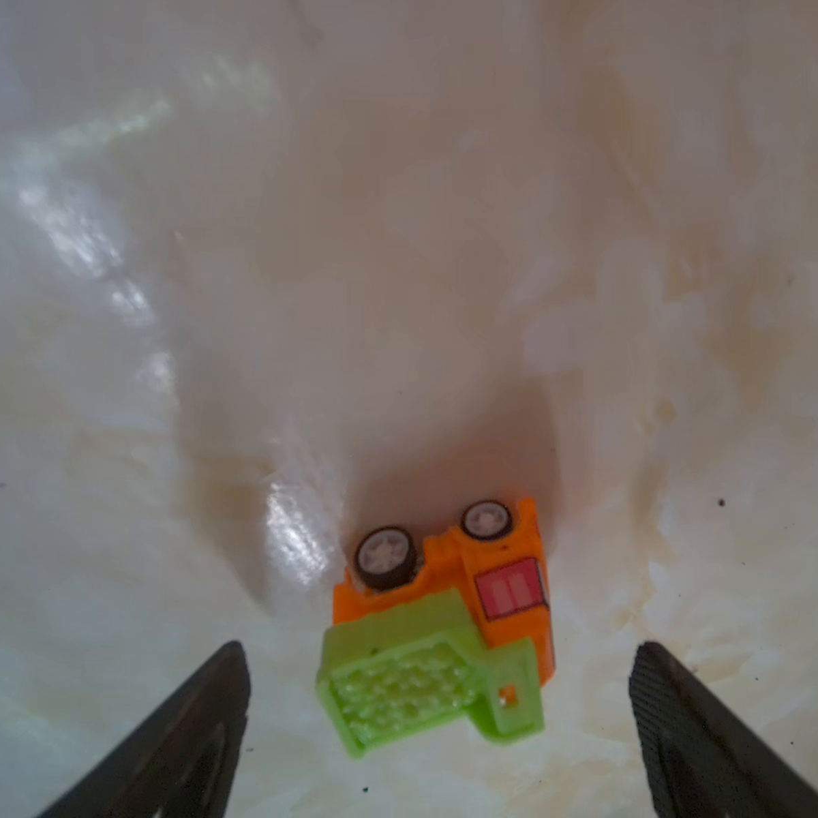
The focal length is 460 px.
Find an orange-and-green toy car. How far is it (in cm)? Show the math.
Pixel: (435, 652)
Opposite edges: (323, 638), (549, 616)
Span in the image = √((549 - 323)² + (638 - 616)²) = 227 px
Physical span ≈ 4.2 cm
Distance = focal length × physical span / span in the image = 460 × 4.2 / 227 = 8.5 cm
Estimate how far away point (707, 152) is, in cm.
7.7
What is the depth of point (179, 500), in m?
0.089
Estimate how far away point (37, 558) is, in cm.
8.9
